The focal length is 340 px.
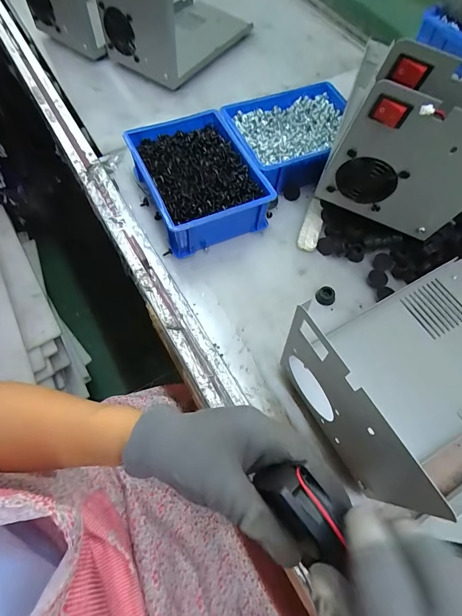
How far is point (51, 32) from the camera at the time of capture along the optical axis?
2.038ft

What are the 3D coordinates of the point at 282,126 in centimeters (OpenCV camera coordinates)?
(8.2, -28.6, 54.0)

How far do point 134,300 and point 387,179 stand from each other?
3.925 ft

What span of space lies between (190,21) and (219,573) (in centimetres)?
97.0

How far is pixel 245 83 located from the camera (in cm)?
72.7

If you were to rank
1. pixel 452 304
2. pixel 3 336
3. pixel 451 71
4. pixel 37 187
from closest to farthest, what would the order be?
pixel 451 71
pixel 452 304
pixel 3 336
pixel 37 187

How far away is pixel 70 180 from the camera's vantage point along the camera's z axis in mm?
1046

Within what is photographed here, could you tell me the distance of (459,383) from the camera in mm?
367

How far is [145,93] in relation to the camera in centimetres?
61.5

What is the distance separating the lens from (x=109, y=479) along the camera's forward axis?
16.47 inches

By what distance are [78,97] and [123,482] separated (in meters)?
0.63

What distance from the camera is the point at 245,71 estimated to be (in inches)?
28.01

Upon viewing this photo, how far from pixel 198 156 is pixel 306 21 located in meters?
0.53

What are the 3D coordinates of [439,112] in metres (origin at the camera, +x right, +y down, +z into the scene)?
(0.181, -0.170, 0.298)

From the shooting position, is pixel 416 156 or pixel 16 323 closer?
pixel 416 156

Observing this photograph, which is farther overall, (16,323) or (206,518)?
(16,323)

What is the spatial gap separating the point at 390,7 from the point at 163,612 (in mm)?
1405

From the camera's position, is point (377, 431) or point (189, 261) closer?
point (377, 431)

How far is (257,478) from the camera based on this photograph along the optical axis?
0.749ft

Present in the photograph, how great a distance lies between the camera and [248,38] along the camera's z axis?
70.5cm

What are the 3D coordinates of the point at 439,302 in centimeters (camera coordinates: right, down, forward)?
(24.9, -0.6, 41.0)

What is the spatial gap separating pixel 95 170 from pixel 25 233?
735mm

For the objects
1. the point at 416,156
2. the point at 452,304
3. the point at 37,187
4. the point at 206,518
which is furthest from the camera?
the point at 37,187
